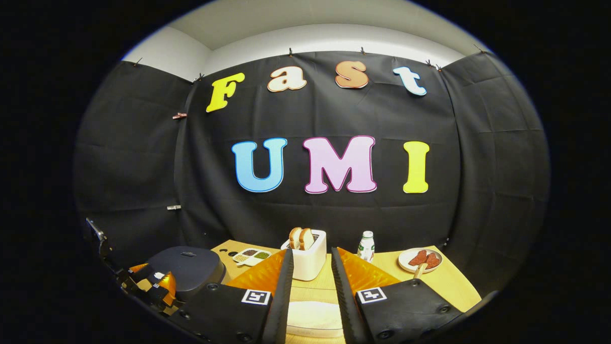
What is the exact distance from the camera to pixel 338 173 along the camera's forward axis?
769 millimetres

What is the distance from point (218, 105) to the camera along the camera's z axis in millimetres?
850

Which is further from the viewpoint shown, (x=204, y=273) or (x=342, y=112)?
(x=342, y=112)

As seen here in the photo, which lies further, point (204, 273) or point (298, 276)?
point (298, 276)

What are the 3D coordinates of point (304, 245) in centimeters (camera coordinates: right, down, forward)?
(-0.6, 28.0, 49.3)

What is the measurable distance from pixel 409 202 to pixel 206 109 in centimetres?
136.1

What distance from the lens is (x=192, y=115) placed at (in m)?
0.814

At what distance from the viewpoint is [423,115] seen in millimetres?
711

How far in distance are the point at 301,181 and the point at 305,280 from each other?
51.8 cm

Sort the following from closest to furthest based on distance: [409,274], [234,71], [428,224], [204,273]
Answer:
[204,273]
[409,274]
[428,224]
[234,71]

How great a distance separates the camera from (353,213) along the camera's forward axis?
74.9 cm

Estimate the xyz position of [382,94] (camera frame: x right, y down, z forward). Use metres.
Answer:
(0.439, -0.519, 0.760)

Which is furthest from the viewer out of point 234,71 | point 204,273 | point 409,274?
point 234,71

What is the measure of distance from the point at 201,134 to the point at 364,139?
3.095 ft

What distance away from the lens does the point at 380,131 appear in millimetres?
748

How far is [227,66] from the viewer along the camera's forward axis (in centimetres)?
88.6

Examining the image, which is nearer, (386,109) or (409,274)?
(409,274)

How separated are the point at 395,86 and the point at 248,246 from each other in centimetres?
136.5

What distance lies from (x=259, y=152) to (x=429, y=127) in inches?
38.66

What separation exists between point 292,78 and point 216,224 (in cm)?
111.3

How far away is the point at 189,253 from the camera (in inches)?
11.83

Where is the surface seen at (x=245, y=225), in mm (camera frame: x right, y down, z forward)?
(-345, 342, 834)

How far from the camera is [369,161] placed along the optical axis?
746 mm
